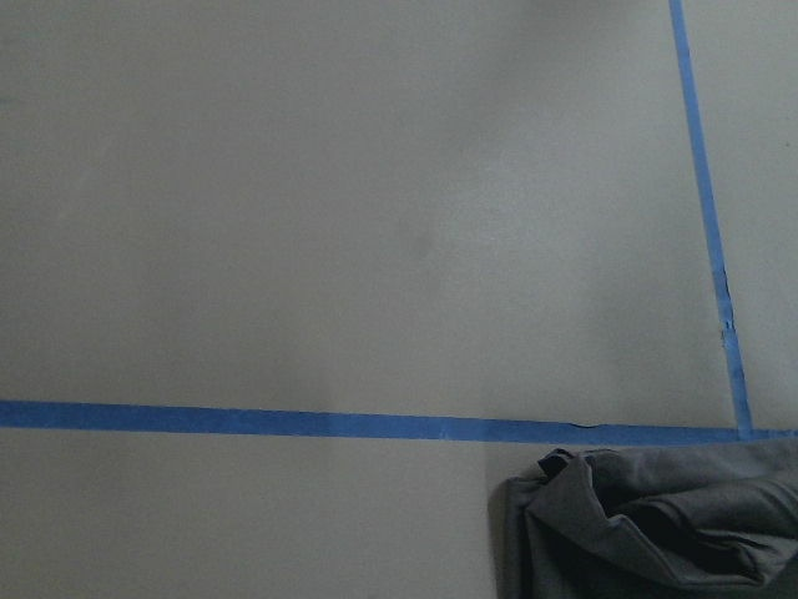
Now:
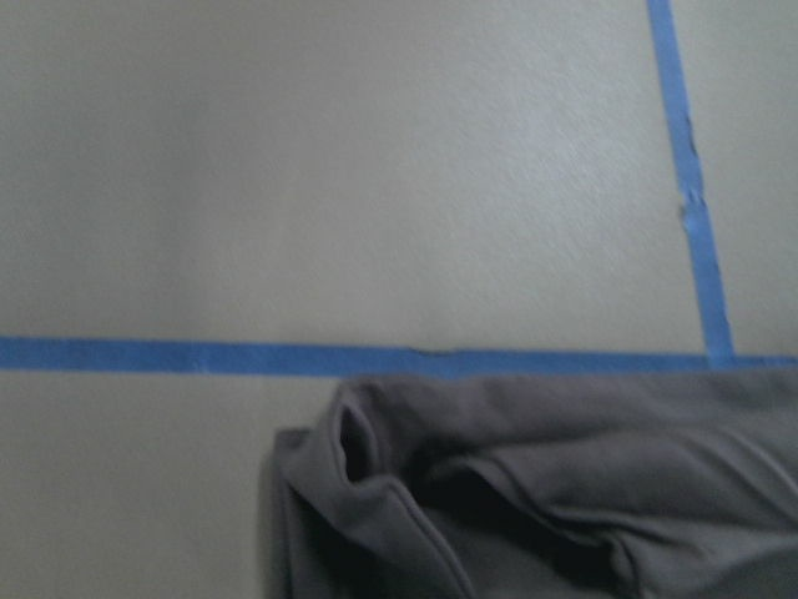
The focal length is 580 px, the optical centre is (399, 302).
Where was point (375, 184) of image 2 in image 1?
[550, 319]
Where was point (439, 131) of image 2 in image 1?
[586, 282]
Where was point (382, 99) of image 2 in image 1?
[550, 257]
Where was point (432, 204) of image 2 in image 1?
[583, 334]
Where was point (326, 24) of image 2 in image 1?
[510, 197]
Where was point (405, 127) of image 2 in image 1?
[566, 279]
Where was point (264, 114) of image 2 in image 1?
[477, 264]
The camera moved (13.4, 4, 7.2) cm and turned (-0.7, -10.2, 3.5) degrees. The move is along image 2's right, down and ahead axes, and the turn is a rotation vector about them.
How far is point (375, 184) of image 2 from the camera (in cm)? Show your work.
Match in image 1: (550, 319)
Lens distortion: small
Without the rotation = (550, 319) rotated by (0.7, 10.2, -3.5) degrees = (667, 300)
Disparity in x = 667 - 375 = 292 px
Pixels from centre = 667 - 399 = 268 px
Depth = (focal length × move right - pixels from centre × move ahead) / disparity = (580 × 13.4 - 268 × 7.2) / 292 = (7772 - 1929.6) / 292 = 5842.4 / 292 = 20.0 cm
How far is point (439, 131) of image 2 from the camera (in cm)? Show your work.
Match in image 1: (586, 282)
Lens distortion: small
Without the rotation = (586, 282) rotated by (0.7, 10.2, -3.5) degrees = (706, 257)
Disparity in x = 706 - 439 = 267 px
Pixels from centre = 706 - 399 = 307 px
Depth = (focal length × move right - pixels from centre × move ahead) / disparity = (580 × 13.4 - 307 × 7.2) / 267 = (7772 - 2210.4) / 267 = 5561.6 / 267 = 20.8 cm
